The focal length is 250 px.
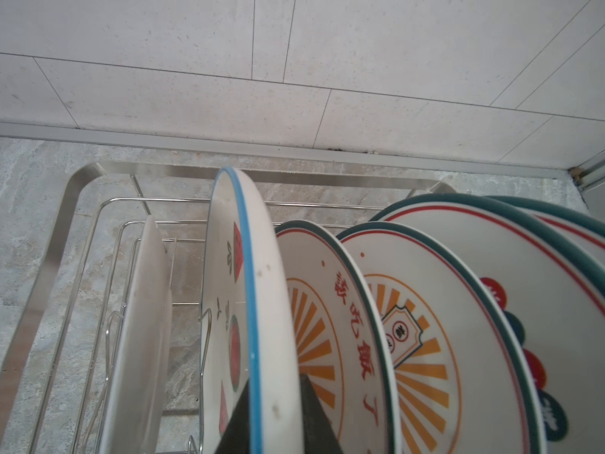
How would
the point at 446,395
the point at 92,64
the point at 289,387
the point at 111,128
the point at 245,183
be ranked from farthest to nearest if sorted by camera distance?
1. the point at 111,128
2. the point at 92,64
3. the point at 446,395
4. the point at 245,183
5. the point at 289,387

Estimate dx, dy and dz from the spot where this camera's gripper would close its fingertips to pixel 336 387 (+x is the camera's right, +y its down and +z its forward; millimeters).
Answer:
(29, 18, 35)

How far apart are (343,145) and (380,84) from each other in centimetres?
9.4

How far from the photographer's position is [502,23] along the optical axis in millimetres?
293

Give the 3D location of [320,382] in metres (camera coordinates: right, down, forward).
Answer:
(0.009, 0.079, 0.136)

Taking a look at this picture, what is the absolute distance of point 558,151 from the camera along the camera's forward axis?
1.516 feet

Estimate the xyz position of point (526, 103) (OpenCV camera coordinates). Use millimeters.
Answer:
(284, -147, 379)

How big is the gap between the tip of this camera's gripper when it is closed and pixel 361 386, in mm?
41

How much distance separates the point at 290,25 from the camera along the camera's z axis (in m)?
0.268

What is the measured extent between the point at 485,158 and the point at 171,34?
0.479m

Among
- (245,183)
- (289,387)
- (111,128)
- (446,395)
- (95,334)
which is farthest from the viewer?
(111,128)

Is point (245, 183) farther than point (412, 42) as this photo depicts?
No

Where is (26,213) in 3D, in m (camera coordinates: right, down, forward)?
(-0.307, -0.016, 0.249)

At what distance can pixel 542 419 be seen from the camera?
0.118 m

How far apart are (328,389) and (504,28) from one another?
0.363 meters

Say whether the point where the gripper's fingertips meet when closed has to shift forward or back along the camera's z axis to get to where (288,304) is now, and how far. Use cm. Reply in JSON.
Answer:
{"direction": "back", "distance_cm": 2.0}

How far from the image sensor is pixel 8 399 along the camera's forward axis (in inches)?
4.35

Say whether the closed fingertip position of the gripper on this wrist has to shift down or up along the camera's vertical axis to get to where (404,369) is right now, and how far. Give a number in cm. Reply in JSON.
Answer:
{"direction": "down", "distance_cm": 2.2}

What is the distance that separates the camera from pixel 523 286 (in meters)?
0.127

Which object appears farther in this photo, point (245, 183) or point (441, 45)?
point (441, 45)

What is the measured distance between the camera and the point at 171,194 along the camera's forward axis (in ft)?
0.975

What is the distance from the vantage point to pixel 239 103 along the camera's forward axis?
1.082 feet

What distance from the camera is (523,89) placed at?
361 mm

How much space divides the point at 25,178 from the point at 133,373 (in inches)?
13.44

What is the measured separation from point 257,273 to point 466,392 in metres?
0.118

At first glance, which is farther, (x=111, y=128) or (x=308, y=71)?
(x=111, y=128)

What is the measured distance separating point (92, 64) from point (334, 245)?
1.107 feet
